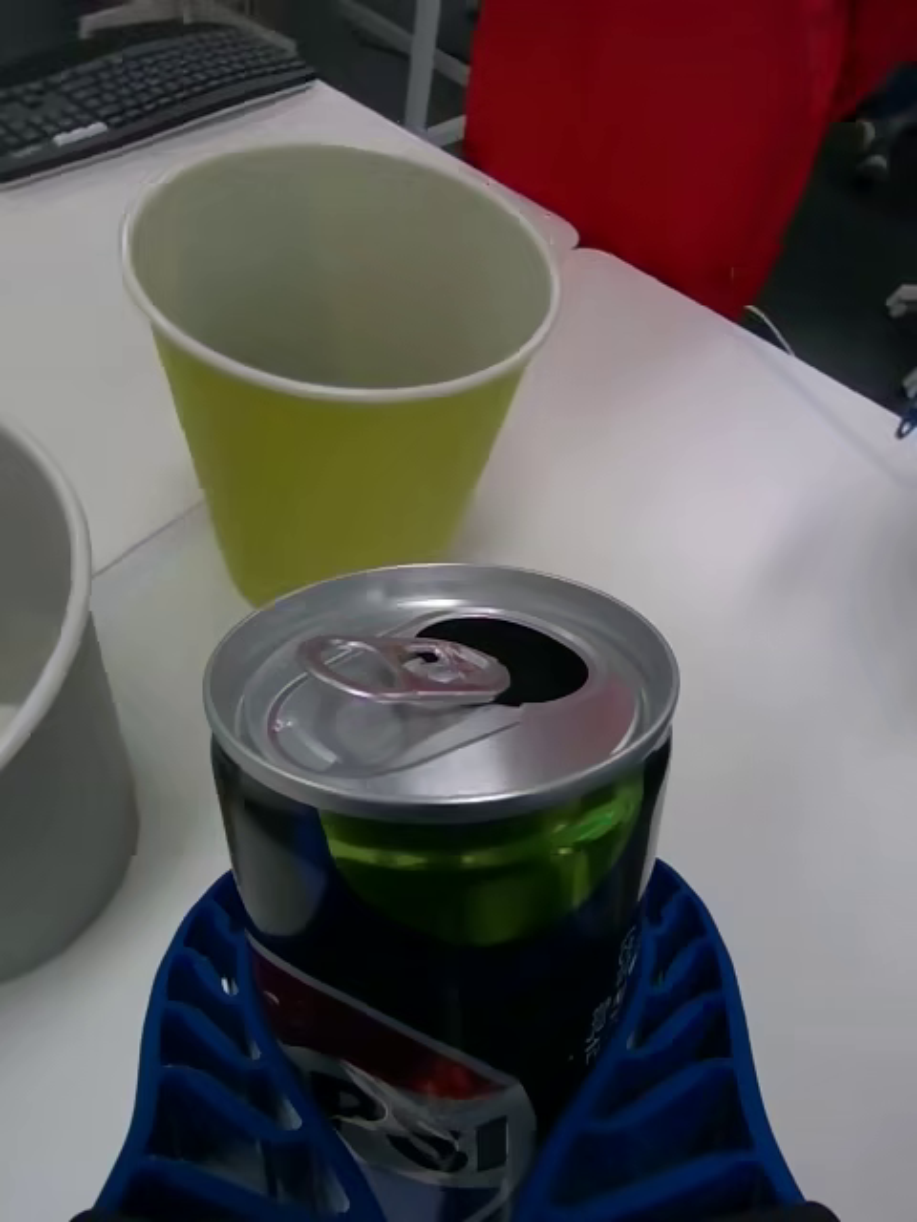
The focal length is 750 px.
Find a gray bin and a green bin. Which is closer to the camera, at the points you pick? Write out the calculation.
Gray bin: at (50, 743), depth ~ 23.8 cm
Green bin: at (333, 352), depth ~ 48.9 cm
Comparison: 23.8 < 48.9
Closer to the camera: gray bin
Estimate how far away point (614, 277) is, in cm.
78.5
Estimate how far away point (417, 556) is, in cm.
43.7
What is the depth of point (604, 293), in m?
0.767
